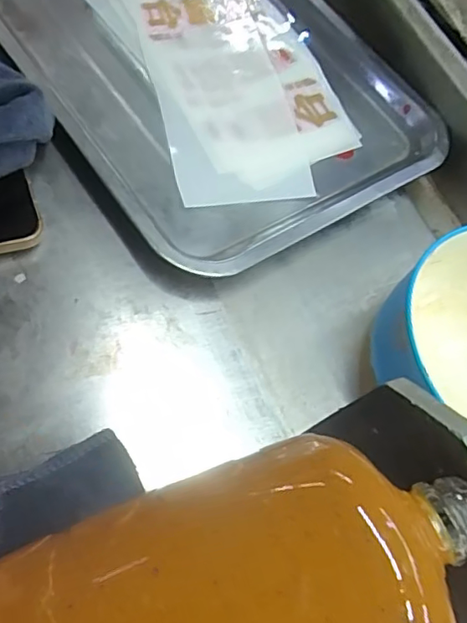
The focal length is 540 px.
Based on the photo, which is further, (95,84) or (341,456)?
(95,84)

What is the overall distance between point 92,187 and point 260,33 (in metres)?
0.220

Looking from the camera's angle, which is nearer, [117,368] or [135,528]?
[135,528]

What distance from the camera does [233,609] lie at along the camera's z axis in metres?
0.143

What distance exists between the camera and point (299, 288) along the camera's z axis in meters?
0.375

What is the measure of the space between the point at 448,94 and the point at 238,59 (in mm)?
159

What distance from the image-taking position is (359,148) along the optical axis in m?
0.448

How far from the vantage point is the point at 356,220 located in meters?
0.421

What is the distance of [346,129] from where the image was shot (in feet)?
1.487

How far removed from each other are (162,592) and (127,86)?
1.236ft

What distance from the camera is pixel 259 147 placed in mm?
423

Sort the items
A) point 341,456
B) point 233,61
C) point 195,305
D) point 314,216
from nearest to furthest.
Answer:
point 341,456
point 195,305
point 314,216
point 233,61

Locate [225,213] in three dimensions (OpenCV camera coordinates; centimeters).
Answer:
(-1.0, -6.7, 38.5)

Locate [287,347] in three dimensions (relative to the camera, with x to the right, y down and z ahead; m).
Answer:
(0.030, 0.024, 0.354)

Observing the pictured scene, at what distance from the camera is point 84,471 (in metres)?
0.232

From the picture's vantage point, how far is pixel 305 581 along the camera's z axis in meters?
0.146

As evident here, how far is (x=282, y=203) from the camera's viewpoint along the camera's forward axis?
0.401 metres

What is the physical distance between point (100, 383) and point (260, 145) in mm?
225

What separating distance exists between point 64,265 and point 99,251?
0.025 m

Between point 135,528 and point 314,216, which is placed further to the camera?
point 314,216

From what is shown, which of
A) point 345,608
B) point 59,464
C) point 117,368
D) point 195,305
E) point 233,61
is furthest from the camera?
point 233,61

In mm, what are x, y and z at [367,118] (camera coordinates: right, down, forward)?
(97, -149, 464)

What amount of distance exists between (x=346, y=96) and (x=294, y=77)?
4.4 centimetres
